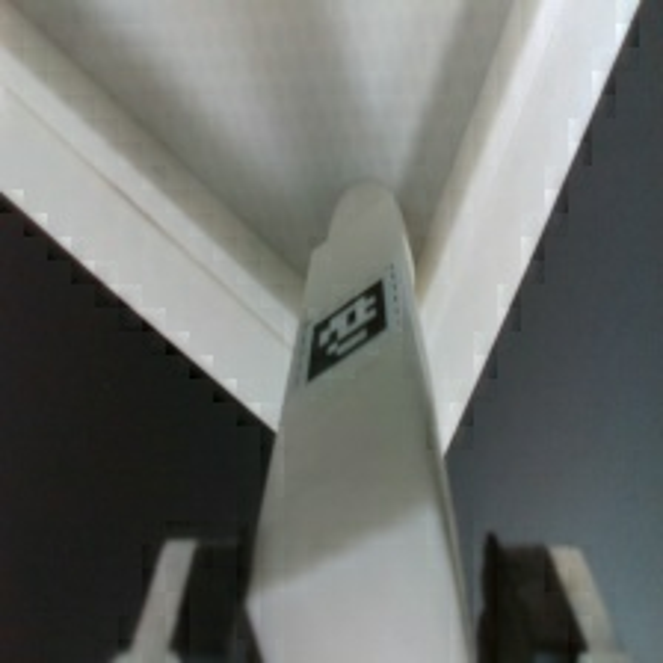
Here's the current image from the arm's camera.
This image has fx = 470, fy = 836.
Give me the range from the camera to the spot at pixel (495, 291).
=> Maybe 16.9 centimetres.
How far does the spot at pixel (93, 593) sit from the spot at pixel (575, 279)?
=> About 24.3 centimetres apart.
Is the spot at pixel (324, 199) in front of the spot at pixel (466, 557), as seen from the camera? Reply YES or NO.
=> YES
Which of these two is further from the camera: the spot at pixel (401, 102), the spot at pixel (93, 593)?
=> Looks like the spot at pixel (93, 593).
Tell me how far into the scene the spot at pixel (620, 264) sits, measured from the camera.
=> I'd estimate 19.6 centimetres.
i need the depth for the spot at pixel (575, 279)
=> The camera is 19.7 centimetres from the spot at pixel (575, 279).
